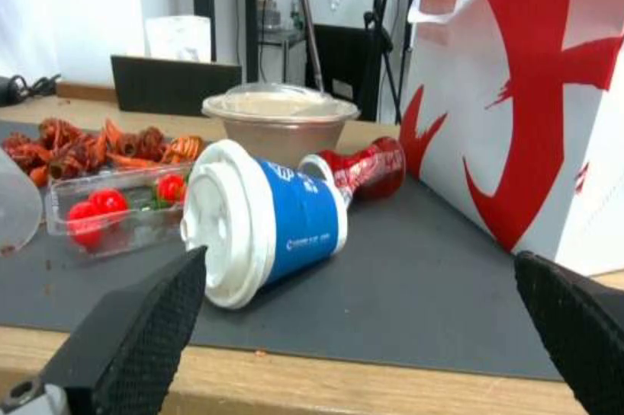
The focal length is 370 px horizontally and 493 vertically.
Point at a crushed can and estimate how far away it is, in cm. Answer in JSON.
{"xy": [365, 167], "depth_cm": 41.1}
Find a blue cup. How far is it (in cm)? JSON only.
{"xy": [266, 218], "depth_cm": 24.1}
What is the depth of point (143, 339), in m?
0.079
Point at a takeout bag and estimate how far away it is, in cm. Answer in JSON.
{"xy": [570, 120], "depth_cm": 30.7}
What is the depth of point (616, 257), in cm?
36.4
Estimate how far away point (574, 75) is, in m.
0.303
